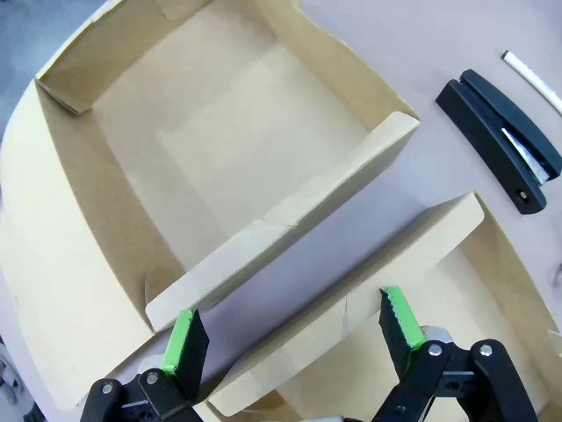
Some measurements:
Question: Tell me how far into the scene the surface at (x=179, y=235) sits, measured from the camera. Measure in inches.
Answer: About 9.9 inches.

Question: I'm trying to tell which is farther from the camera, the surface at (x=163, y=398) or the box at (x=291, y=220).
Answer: That would be the box at (x=291, y=220).

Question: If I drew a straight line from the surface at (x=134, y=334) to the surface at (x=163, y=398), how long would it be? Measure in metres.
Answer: Roughly 0.100 metres.

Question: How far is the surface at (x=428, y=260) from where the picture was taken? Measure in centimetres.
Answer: Depth: 14.3 centimetres.

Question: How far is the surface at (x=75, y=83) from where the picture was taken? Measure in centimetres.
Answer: Depth: 23.4 centimetres.

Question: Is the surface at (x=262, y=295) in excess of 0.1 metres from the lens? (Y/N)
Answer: Y.

